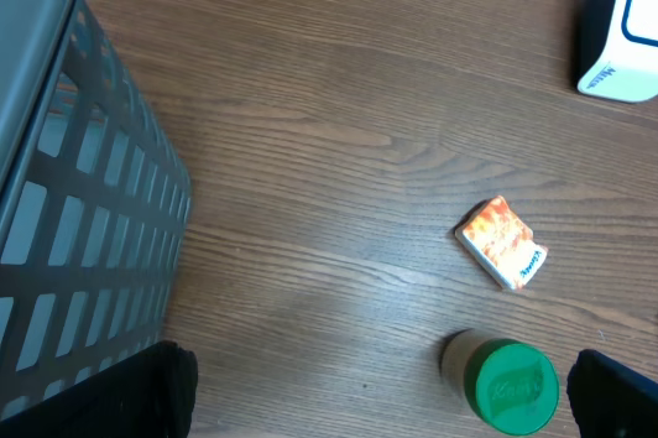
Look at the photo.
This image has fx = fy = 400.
fingertips to the packet @ (495, 235):
0.29 metres
distance from fingertips to the grey basket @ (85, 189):
0.14 metres
